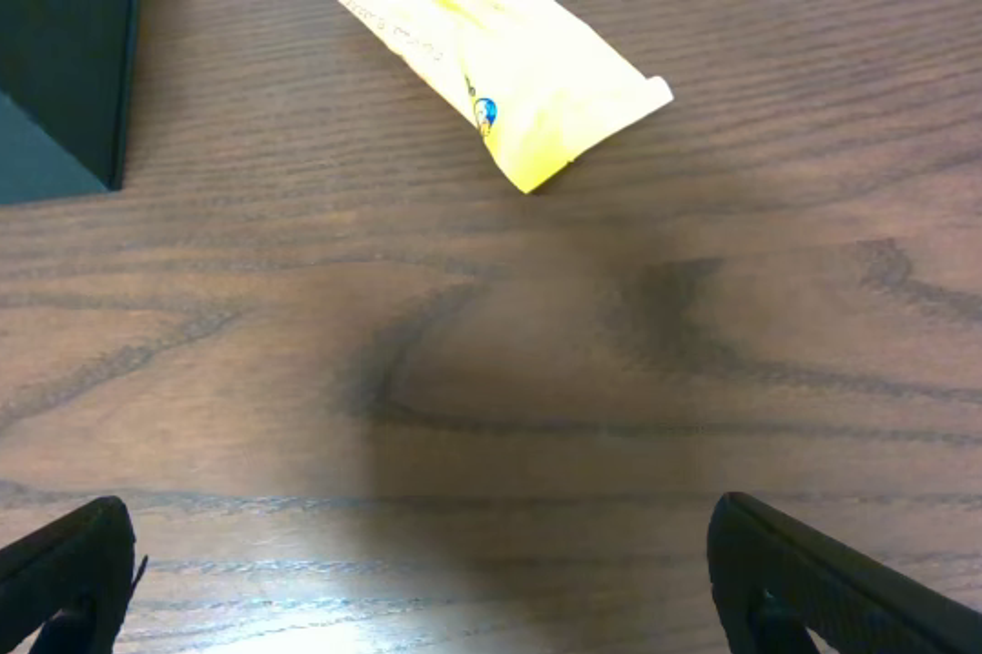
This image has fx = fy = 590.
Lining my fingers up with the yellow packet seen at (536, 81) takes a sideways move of 3.9cm to the right.
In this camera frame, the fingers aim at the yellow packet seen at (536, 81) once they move up.
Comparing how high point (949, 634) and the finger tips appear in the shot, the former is lower.
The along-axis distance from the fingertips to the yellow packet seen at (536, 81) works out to 13.1cm.
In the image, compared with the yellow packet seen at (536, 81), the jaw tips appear lower.
